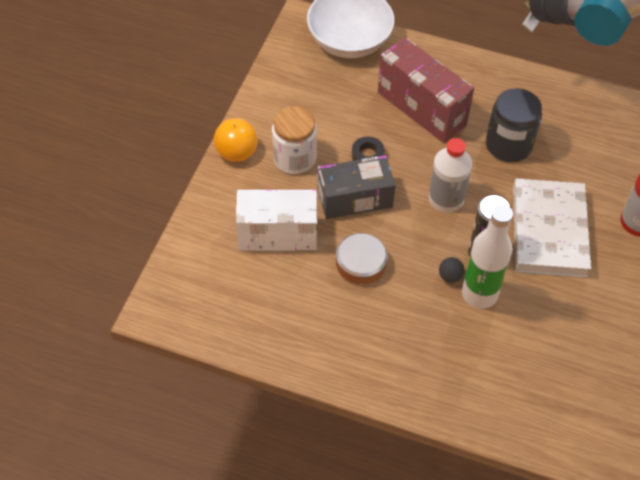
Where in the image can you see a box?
(356, 187)

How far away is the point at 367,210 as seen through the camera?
1.808 m

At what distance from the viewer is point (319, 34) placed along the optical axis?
201.9 cm

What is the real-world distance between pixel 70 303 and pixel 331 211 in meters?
0.887

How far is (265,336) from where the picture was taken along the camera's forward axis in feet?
5.504

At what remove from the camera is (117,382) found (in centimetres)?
230.6

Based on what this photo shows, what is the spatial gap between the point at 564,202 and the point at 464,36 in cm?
120.6

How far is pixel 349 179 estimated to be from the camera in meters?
1.769

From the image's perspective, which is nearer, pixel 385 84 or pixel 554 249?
pixel 554 249

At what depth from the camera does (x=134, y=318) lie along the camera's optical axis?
66.66 inches

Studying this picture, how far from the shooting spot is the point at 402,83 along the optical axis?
188.1 cm

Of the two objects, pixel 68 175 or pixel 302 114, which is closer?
pixel 302 114

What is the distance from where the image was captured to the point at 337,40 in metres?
2.031

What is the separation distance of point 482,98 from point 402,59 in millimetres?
189

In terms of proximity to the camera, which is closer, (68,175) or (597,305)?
(597,305)

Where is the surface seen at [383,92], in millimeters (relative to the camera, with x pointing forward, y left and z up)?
(1947, -118, 274)

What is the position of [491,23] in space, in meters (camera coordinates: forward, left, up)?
(2.922, -0.479, 0.605)

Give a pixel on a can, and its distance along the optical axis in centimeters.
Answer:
(361,258), 172.0 centimeters

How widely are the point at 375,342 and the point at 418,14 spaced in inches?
59.32
